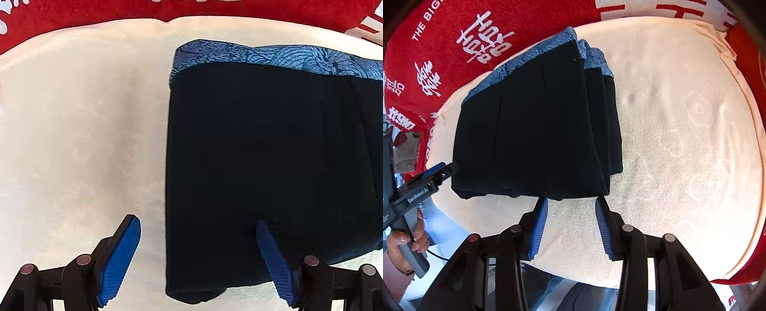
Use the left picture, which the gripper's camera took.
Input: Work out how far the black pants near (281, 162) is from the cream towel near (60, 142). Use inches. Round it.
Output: The segment joining the black pants near (281, 162) and the cream towel near (60, 142) has a length of 10 in.
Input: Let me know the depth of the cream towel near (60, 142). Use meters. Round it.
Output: Seen from the camera, the cream towel near (60, 142) lies at a depth of 0.23 m.
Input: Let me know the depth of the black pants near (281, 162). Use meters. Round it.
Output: Seen from the camera, the black pants near (281, 162) lies at a depth of 0.13 m.
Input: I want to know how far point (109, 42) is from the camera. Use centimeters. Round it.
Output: Measured from the camera, point (109, 42) is 27 cm away.
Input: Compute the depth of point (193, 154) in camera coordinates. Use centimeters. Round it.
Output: In camera coordinates, point (193, 154) has a depth of 14 cm.
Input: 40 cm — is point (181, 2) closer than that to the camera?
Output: yes
